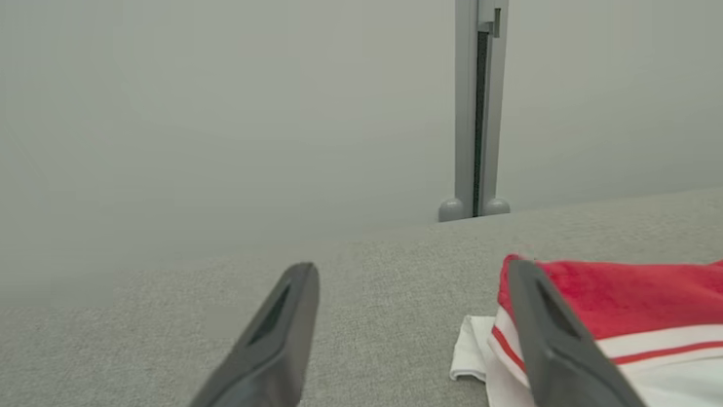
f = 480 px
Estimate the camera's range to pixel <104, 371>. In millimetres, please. 268
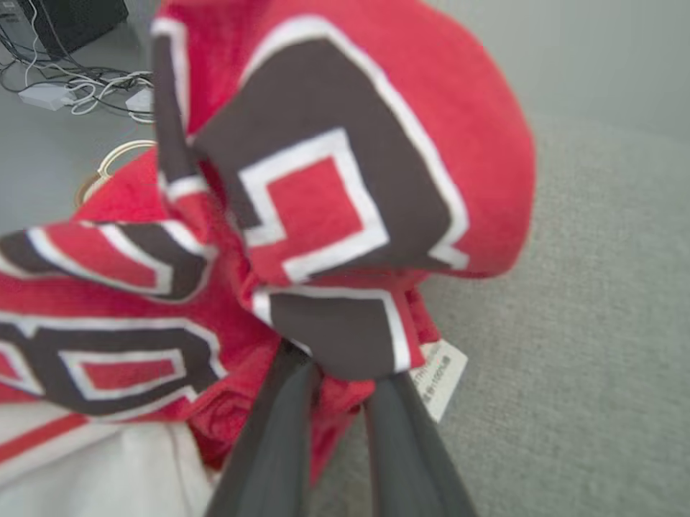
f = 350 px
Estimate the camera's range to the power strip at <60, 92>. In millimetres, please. 1181
